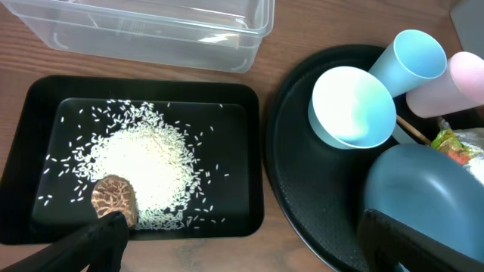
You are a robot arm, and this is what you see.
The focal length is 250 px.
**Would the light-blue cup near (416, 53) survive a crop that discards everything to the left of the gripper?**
Yes.

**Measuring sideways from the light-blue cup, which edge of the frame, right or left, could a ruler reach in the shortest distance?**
Right.

